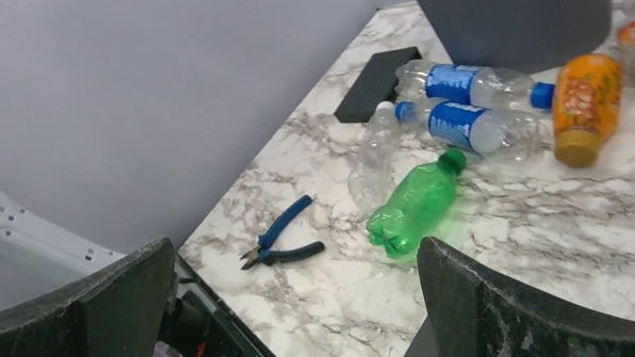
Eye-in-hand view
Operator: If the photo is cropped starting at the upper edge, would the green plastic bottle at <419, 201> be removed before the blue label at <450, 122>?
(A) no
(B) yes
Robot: A
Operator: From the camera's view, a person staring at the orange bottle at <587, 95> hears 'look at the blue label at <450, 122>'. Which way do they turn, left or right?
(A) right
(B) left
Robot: B
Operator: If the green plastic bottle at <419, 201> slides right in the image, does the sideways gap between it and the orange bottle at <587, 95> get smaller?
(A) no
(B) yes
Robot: B
